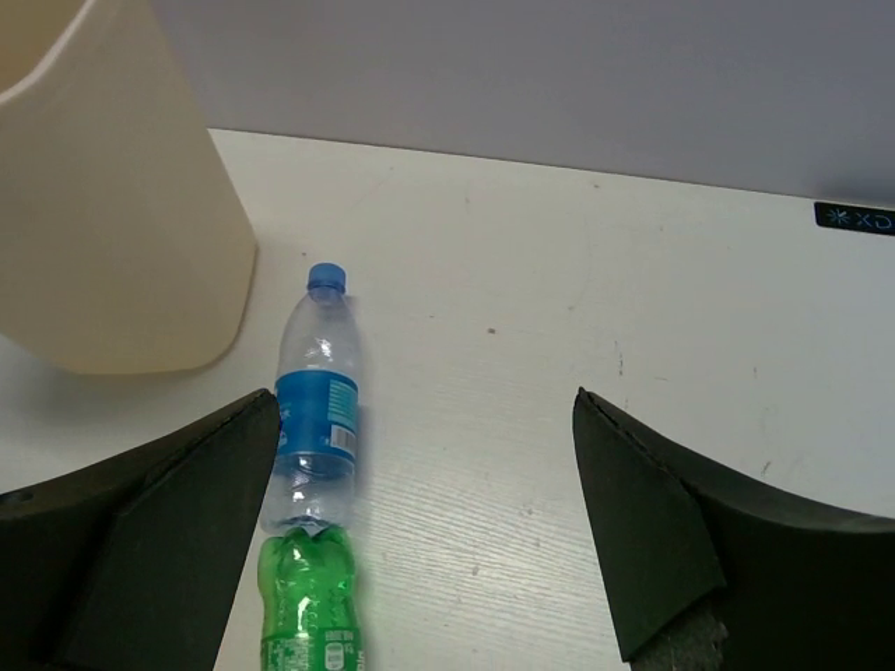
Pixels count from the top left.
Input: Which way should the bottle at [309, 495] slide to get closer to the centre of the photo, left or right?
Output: right
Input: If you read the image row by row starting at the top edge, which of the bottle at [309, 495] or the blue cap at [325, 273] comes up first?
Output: the blue cap
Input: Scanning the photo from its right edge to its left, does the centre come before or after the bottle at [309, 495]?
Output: before
